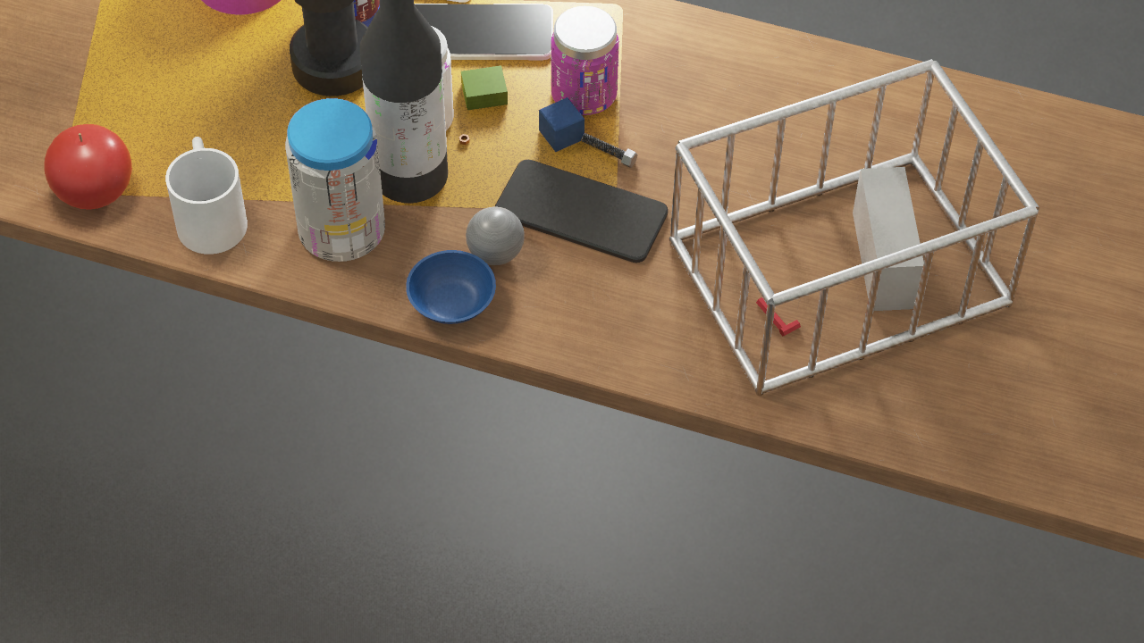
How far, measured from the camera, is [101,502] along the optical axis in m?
2.731

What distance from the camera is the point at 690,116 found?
2.292 meters

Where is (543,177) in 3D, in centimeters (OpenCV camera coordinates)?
(-2.8, -14.4, 223.2)

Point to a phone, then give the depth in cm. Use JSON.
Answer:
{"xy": [584, 210], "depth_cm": 220.8}

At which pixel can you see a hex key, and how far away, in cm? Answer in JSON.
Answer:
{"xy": [778, 321], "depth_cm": 213.1}

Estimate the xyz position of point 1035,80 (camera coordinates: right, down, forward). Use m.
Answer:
(0.652, -0.339, 3.148)

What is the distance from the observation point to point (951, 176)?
2.248 meters

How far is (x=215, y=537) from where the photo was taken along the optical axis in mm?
2703

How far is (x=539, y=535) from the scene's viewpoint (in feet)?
8.886

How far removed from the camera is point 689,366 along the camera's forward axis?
2.109 meters

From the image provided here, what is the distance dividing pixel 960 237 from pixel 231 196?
68.7 centimetres

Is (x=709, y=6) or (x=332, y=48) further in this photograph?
(x=709, y=6)

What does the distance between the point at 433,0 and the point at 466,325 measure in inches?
16.92

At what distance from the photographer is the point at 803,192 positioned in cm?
221.9

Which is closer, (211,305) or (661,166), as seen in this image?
(661,166)

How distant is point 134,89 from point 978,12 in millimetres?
1399

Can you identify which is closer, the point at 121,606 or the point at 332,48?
the point at 332,48

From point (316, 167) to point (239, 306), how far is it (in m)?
0.874

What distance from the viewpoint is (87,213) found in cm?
221.1
